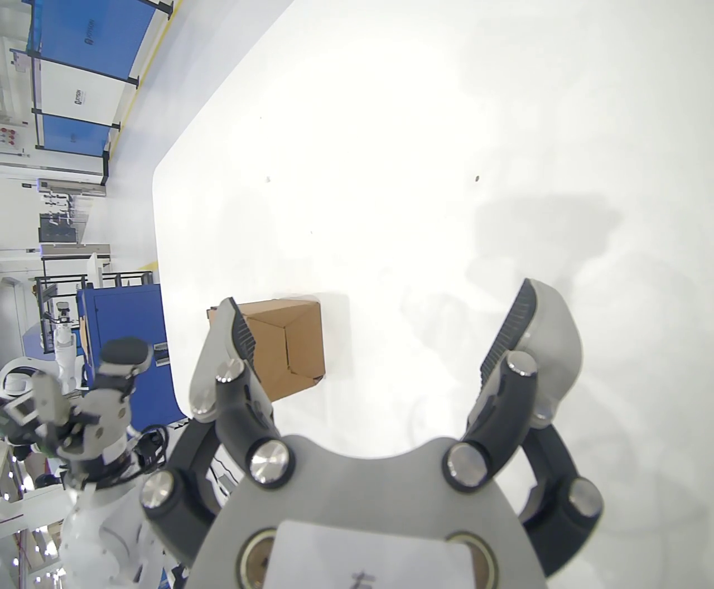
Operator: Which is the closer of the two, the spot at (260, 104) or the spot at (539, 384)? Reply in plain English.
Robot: Weighing the spot at (260, 104) against the spot at (539, 384) for camera distance, the nearer is the spot at (539, 384).
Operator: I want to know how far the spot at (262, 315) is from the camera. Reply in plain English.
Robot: From where the picture was taken, the spot at (262, 315) is about 22.7 cm away.
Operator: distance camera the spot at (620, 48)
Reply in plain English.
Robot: The estimated depth of the spot at (620, 48) from the camera is 12.8 cm.
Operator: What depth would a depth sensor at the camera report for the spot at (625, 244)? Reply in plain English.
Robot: The spot at (625, 244) appears at a camera distance of 13.7 cm.
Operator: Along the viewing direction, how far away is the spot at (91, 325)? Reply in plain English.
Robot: The z-distance from the camera to the spot at (91, 325) is 91.7 cm.
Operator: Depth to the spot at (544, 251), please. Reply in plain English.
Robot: In this image, the depth of the spot at (544, 251) is roughly 16.0 cm.
